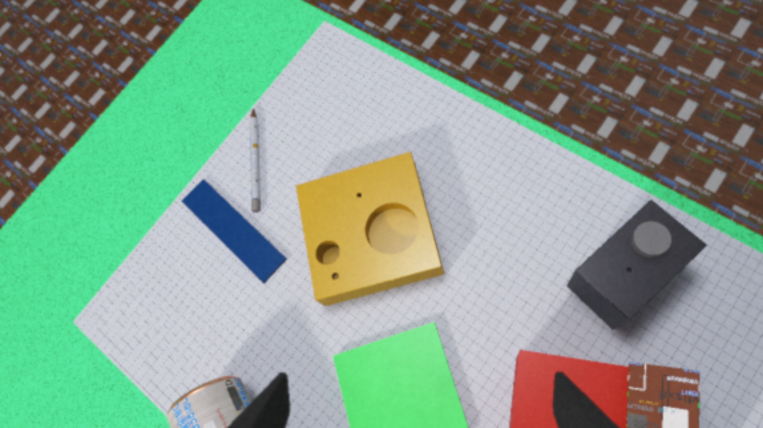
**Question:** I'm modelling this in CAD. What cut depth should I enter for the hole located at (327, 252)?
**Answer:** 2.2 centimetres

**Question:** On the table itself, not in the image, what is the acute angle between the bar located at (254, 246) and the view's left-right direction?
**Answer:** 43 deg

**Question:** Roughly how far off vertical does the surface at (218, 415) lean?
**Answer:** 57 deg

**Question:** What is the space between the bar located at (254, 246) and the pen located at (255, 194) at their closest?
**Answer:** 1.0 centimetres

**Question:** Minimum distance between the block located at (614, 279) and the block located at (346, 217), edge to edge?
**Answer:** 10.9 centimetres

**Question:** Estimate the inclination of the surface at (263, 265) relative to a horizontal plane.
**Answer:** 0 deg

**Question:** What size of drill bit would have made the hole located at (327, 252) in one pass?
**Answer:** 2.4 centimetres

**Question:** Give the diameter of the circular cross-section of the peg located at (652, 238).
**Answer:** 2.6 centimetres

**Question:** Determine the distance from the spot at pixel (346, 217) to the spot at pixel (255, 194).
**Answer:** 11.4 centimetres

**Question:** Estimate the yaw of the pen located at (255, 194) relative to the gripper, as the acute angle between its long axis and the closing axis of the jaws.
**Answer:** 83 deg

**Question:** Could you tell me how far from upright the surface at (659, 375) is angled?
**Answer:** 73 deg

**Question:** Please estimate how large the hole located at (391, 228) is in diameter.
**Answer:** 5.0 centimetres

